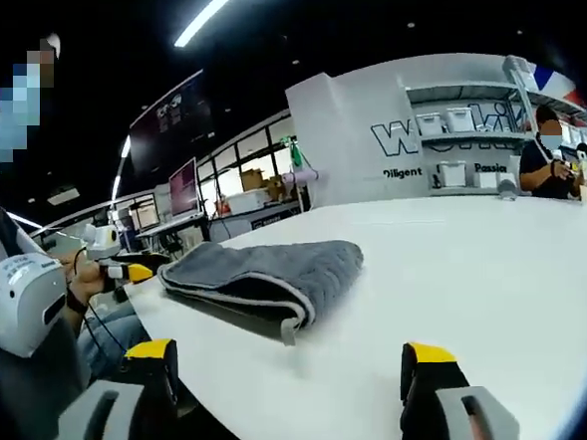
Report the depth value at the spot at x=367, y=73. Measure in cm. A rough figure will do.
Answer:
The camera is 229 centimetres from the spot at x=367, y=73.
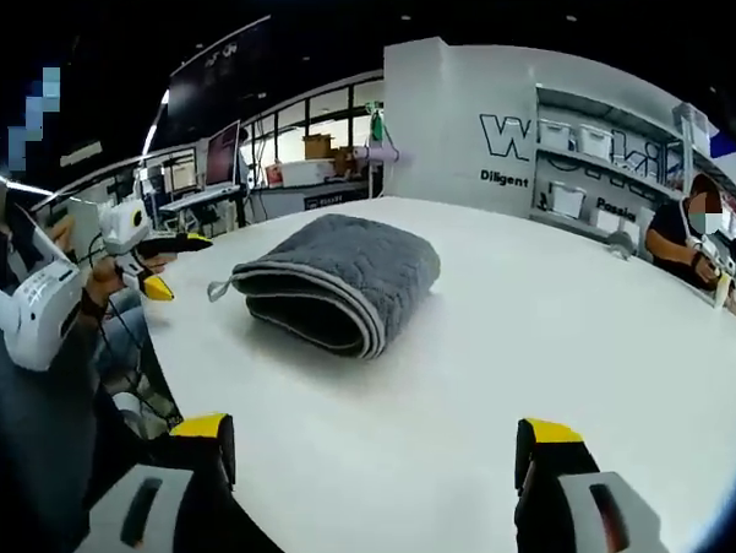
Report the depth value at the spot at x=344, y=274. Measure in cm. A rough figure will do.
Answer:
The camera is 18 centimetres from the spot at x=344, y=274.
